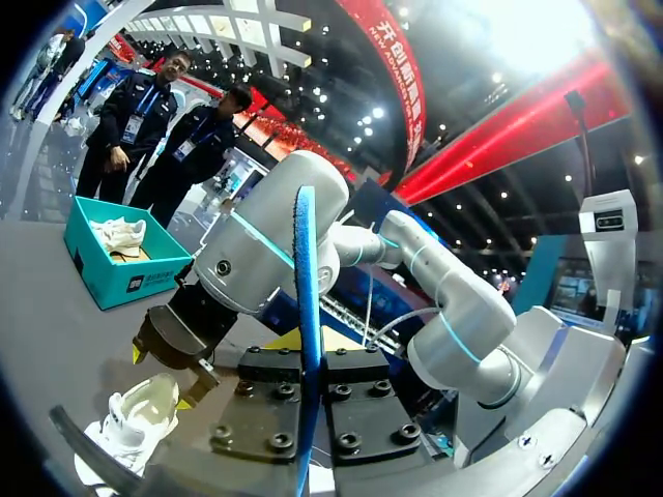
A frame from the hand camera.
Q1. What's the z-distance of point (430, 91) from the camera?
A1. Around 9 feet.

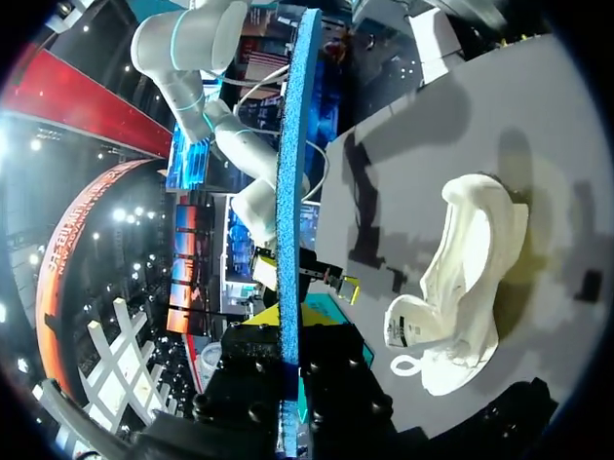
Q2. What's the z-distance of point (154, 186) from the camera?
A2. Around 14 feet.

